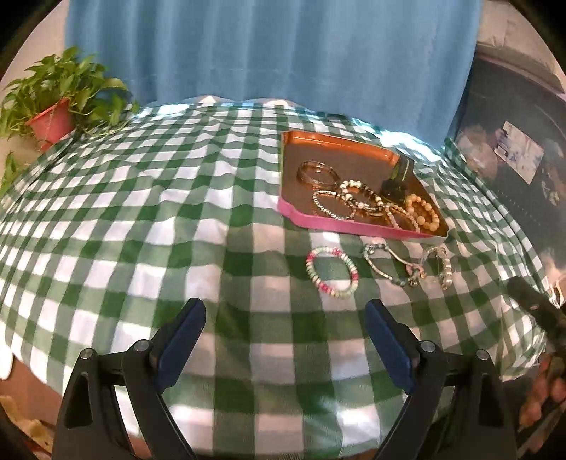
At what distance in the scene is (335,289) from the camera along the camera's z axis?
18.3 centimetres

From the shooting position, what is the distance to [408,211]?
278mm

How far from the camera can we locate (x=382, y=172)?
0.358 m

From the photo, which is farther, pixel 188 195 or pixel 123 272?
pixel 188 195

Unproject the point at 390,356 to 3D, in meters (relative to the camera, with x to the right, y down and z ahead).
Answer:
(0.044, 0.049, 0.073)

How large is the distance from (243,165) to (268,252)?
0.155 metres

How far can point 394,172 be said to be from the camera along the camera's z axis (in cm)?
29.0

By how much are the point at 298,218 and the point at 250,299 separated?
0.322 ft

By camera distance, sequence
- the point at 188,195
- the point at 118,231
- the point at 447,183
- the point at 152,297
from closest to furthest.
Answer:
the point at 152,297 → the point at 118,231 → the point at 188,195 → the point at 447,183

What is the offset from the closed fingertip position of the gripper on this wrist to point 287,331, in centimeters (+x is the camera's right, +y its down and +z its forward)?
(0.3, 3.5, 2.3)

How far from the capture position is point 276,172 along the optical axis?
28.8cm

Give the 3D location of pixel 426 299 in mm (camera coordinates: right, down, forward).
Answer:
(150, 63, 186)

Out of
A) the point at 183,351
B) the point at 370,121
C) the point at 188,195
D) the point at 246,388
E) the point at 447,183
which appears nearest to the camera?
the point at 183,351

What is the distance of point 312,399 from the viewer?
0.393ft

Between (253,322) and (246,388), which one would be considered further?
(253,322)

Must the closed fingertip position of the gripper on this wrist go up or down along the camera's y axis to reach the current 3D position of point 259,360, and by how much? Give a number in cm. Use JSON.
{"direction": "down", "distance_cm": 5.0}

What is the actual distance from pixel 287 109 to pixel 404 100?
1.071ft

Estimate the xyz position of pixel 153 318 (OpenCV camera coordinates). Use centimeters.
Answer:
(-10.1, 6.2, 14.0)

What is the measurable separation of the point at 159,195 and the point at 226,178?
0.088 meters

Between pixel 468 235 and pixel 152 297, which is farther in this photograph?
pixel 468 235

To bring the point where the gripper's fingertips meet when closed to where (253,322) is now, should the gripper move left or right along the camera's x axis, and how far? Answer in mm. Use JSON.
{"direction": "left", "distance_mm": 22}

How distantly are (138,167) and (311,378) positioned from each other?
0.354 m

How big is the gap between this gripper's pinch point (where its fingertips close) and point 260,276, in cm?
5.4

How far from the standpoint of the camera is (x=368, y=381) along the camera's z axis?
130mm

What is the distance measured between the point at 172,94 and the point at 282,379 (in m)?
0.647

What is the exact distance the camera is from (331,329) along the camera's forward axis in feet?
0.520

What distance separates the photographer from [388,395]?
0.401 feet
